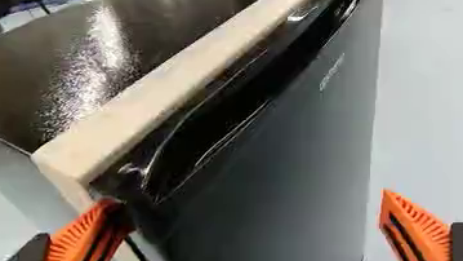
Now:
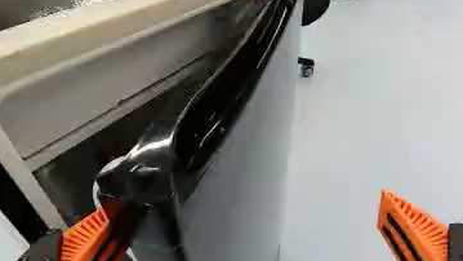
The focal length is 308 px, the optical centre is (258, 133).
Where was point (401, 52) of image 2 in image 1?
[433, 32]
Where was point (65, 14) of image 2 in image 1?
[189, 53]
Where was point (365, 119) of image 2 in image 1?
[416, 108]
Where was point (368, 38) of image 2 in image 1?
[393, 24]
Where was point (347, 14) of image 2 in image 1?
hidden
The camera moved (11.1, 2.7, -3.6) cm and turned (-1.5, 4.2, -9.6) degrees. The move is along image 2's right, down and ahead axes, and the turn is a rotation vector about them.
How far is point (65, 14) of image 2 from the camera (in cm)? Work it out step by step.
Match in image 1: (189, 53)
Lens distortion: small
With the camera's turn undone = (189, 53) rotated by (1.5, -4.2, 9.6) degrees = (180, 30)
Parallax in x = 180 - 65 = 115 px
Pixels from centre = 180 - 258 = -78 px
Depth = (focal length · move right - pixels from centre · move ahead) / parallax = (308 · 11.1 - (-78) · (-3.6)) / 115 = (3418.8 - 280.8) / 115 = 3138 / 115 = 27.3 cm
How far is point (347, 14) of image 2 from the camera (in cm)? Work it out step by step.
Match in image 1: hidden, so can't triangulate
Estimated depth ≈ 258.7 cm
